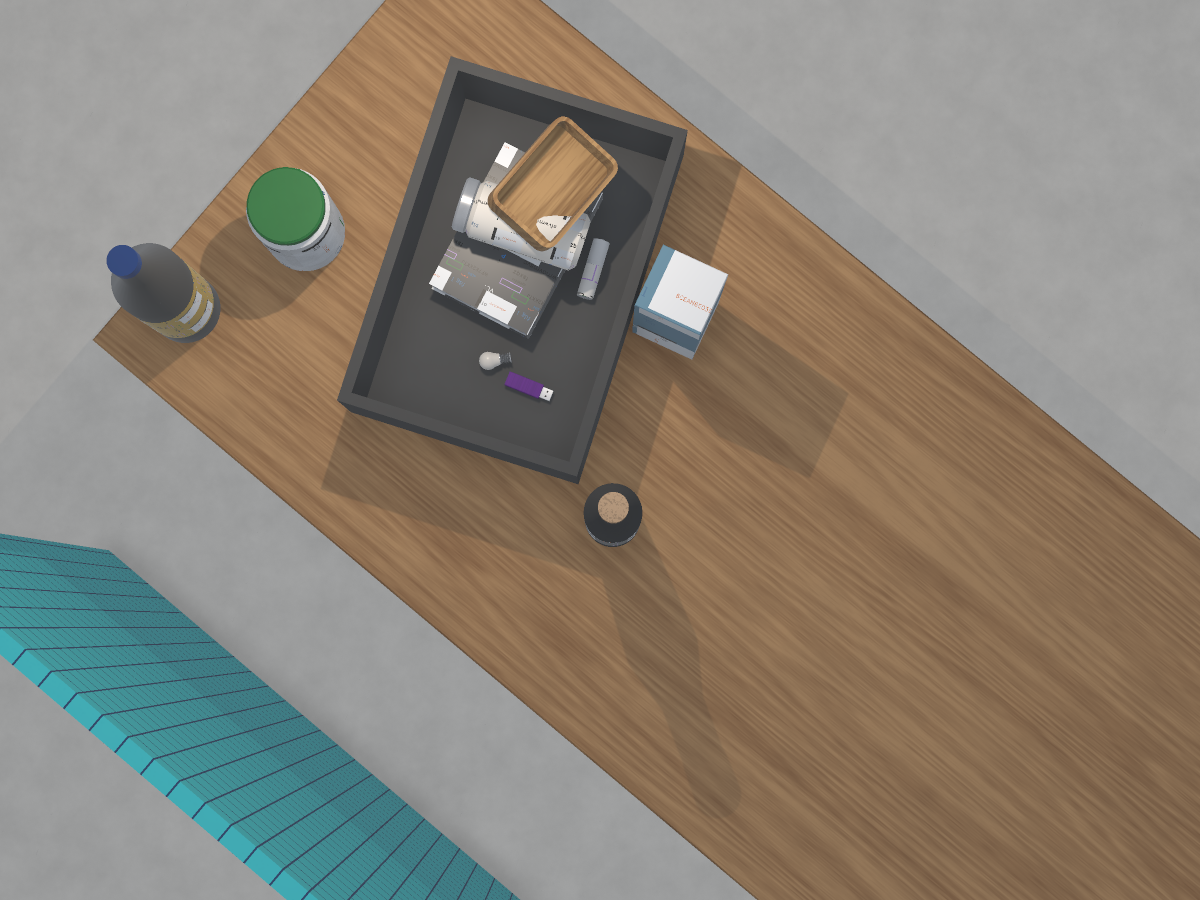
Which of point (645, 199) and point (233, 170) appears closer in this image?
point (645, 199)

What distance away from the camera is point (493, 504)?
225.8 cm

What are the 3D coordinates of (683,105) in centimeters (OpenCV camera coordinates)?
(12.7, -52.2, 315.6)

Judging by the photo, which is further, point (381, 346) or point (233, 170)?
point (233, 170)

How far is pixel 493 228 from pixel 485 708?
1.088m

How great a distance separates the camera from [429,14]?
230.4 centimetres

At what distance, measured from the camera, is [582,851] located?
10.045ft

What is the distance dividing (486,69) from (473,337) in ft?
0.956

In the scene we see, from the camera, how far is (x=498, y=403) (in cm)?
226.4

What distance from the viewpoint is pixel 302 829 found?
7.565ft

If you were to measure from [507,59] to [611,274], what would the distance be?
267 mm

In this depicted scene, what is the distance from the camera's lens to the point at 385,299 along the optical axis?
7.142 ft

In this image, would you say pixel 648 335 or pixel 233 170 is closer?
pixel 648 335

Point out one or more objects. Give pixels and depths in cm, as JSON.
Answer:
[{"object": "bulb", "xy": [493, 360], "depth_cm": 225.1}, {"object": "battery", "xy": [593, 269], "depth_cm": 225.8}]

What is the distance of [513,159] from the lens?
2251 mm

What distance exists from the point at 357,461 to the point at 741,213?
1.640 ft

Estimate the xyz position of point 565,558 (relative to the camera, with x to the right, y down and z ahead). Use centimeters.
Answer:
(-3.7, 11.7, 225.3)

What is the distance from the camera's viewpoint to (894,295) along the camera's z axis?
7.467ft
